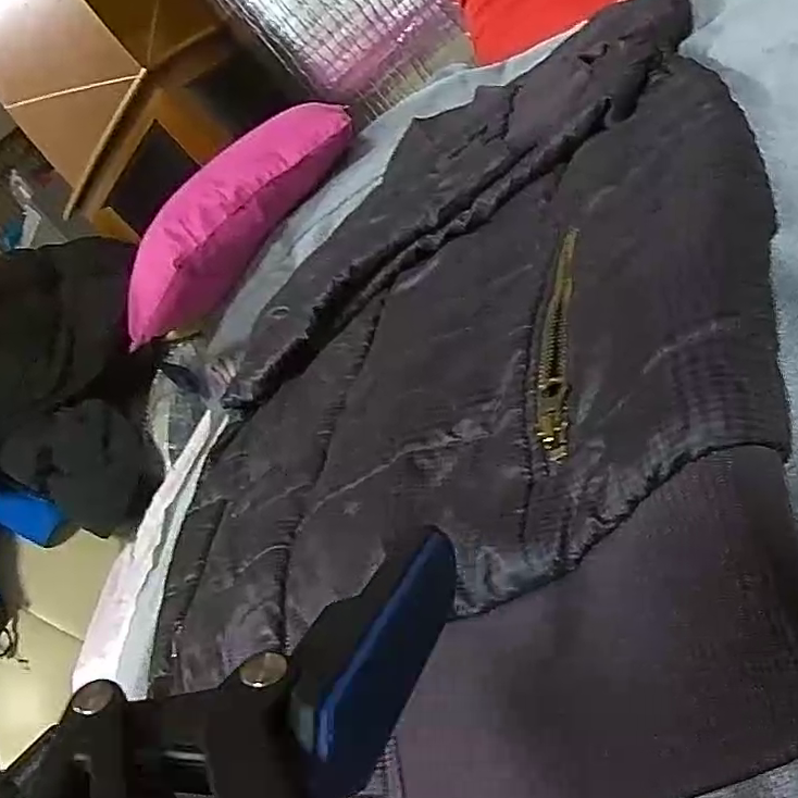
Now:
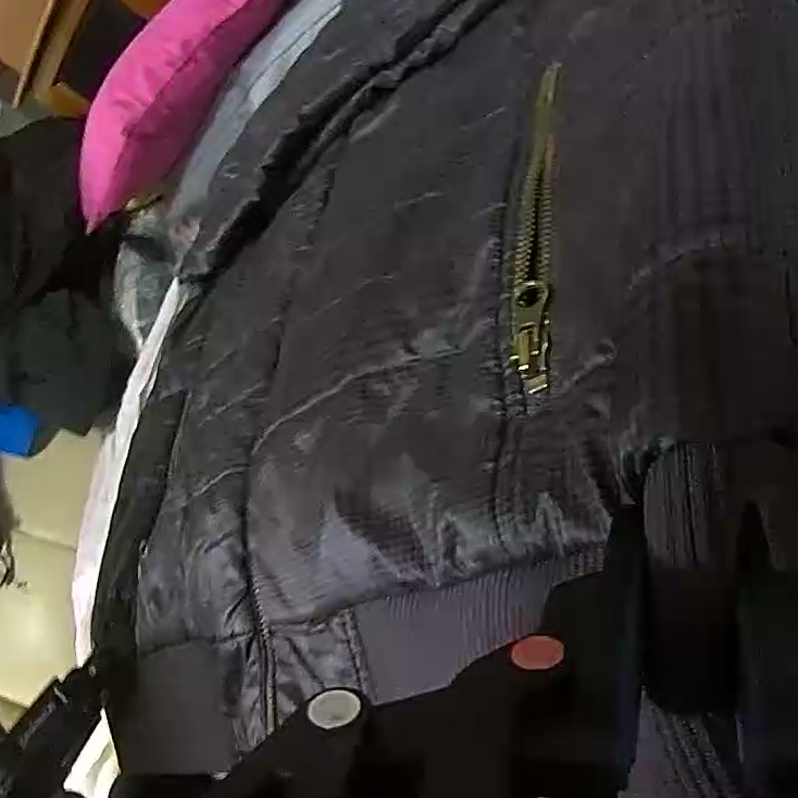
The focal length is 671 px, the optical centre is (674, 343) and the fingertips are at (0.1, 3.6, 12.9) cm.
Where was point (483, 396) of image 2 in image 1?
[512, 466]
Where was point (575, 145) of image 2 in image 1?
[589, 286]
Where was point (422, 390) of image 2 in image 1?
[460, 465]
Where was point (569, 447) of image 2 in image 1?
[585, 494]
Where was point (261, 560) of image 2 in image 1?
[297, 615]
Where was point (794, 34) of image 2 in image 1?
[762, 199]
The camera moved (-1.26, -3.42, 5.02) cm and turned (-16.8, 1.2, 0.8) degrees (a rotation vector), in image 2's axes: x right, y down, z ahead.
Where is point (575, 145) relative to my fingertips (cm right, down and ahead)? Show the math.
Same point in image 1: (589, 286)
Lens distortion: too large to triangulate
Depth ≈ 18.5 cm
Right of the camera ≈ -2.8 cm
Down from the camera ≈ -5.7 cm
From the fingertips = (right, down, depth) − fingertips = (-2.8, -5.7, 18.5) − (0.1, 3.6, 12.9) = (-2.9, -9.3, 5.6) cm
If I closed now, would that point be between the fingertips? no
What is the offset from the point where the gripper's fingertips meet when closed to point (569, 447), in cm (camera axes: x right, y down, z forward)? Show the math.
Same point in image 1: (585, 494)
Lens distortion: small
Corrected for the turn = (585, 494) rotated by (16.8, -1.2, -0.8) degrees = (573, 296)
Shift in y = 296 − 447 = -151 px
Pixels from centre = 296 − 343 = -47 px
Depth = (focal length × move down − pixels from centre × move ahead) ÷ shift = (671 × (-3.42) − (-47) × 5.02) ÷ (-151) = (-2294.82 − (-235.94)) ÷ (-151) = -2058.88 ÷ (-151) = 13.6 cm
Right of the camera = (x − centre x) × depth ÷ focal length = (569 − 674) × 13.6 ÷ 671 = -2.1 cm
Down from the camera = (y − centre y) × depth ÷ focal length = (447 − 343) × 13.6 ÷ 671 = 2.1 cm
From the fingertips = (right, down, depth) − fingertips = (-2.1, 2.1, 13.6) − (0.1, 3.6, 12.9) = (-2.2, -1.5, 0.7) cm
If I closed now, would that point be between the fingertips? maybe
